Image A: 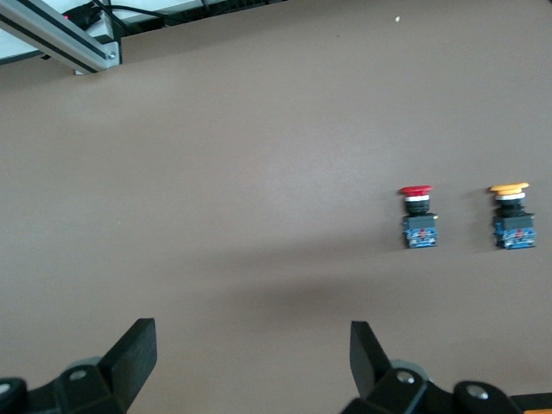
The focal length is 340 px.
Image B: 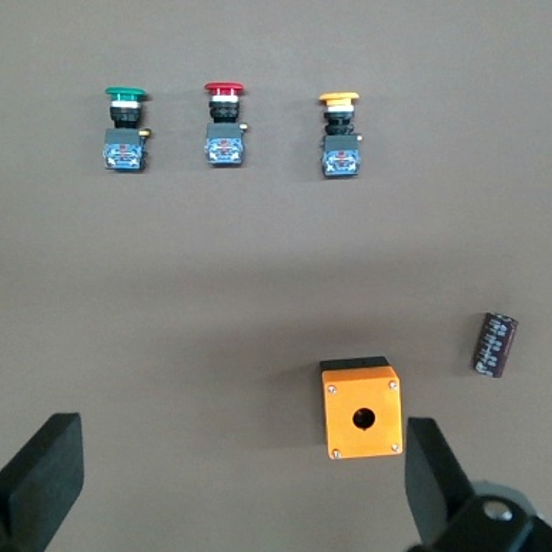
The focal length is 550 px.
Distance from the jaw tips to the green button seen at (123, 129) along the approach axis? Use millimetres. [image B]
385 millimeters forward.
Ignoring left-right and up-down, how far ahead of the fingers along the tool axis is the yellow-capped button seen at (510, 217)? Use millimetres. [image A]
About 246 millimeters, forward only.
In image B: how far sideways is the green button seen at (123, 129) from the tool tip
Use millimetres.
About 142 millimeters left.
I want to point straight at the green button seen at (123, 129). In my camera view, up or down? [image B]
Up.
